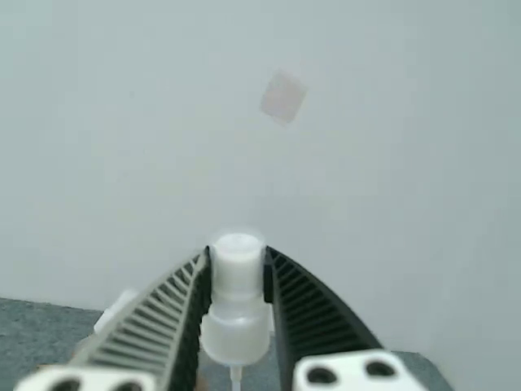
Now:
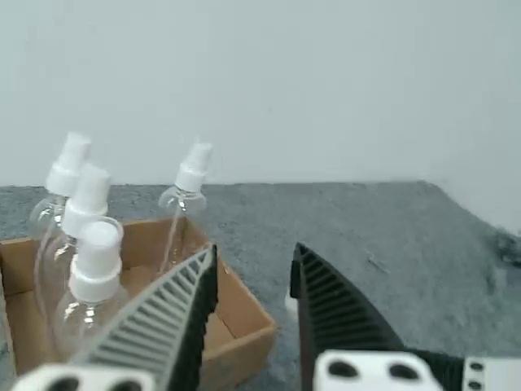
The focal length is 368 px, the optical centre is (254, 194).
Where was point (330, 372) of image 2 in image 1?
on the gripper
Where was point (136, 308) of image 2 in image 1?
on the gripper
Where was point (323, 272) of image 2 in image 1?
on the gripper
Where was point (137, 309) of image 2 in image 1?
on the gripper
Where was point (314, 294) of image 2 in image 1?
on the gripper
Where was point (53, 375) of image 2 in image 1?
on the gripper
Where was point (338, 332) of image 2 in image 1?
on the gripper
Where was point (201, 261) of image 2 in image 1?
on the gripper
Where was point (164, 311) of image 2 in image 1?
on the gripper
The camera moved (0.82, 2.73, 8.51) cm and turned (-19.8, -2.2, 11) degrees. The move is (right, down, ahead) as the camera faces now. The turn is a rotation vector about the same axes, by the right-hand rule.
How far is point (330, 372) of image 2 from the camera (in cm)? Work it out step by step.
Same point in image 1: it moves with the camera, so can't triangulate
Estimated depth ≈ 7.1 cm
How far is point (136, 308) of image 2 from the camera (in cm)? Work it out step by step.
Same point in image 1: it moves with the camera, so can't triangulate
Estimated depth ≈ 9.5 cm
